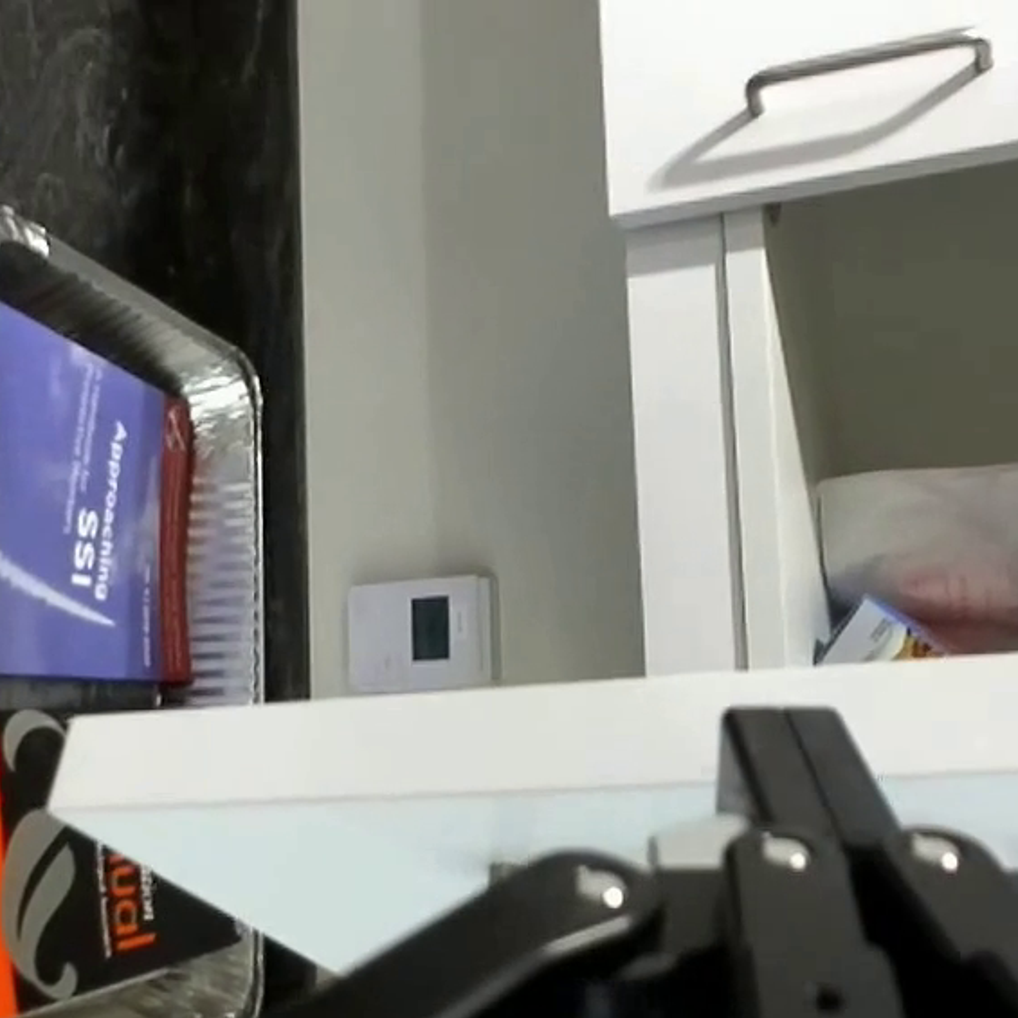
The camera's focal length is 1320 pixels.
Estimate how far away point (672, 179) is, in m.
0.64
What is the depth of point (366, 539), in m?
1.05
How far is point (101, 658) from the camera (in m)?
0.94
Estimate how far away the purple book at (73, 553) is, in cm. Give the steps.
Real size ≈ 22.5 cm
Opposite edges: (72, 677), (77, 344)
Apparent size = √((77 − 72)² + (677 − 344)²) = 333 px
Depth = focal length × real size / apparent size = 1320 × 22.5 / 333 = 89.2 cm
